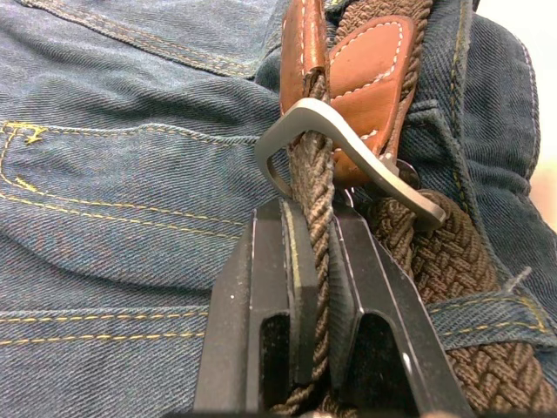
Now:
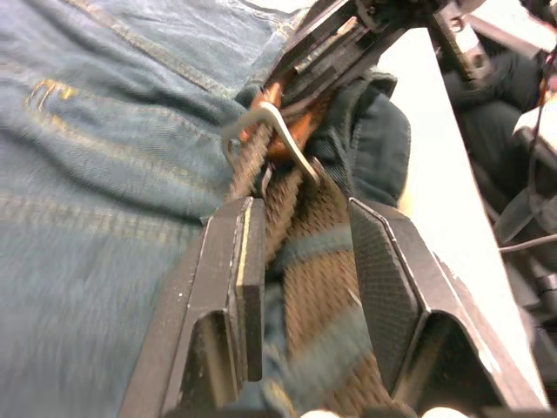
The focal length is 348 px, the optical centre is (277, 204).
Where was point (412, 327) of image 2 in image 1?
on the gripper
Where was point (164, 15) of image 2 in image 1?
out of view
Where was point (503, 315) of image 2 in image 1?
out of view
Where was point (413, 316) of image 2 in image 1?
on the gripper
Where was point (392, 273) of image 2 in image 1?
on the gripper
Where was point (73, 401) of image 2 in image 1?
out of view
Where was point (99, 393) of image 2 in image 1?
out of view
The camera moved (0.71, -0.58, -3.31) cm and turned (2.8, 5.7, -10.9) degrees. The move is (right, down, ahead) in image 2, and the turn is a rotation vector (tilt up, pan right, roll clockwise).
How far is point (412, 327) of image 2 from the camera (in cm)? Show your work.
Same point in image 1: it moves with the camera, so can't triangulate
Estimated depth ≈ 6.2 cm
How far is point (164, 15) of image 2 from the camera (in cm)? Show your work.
Same point in image 1: out of view, so can't triangulate
Estimated depth ≈ 27.0 cm
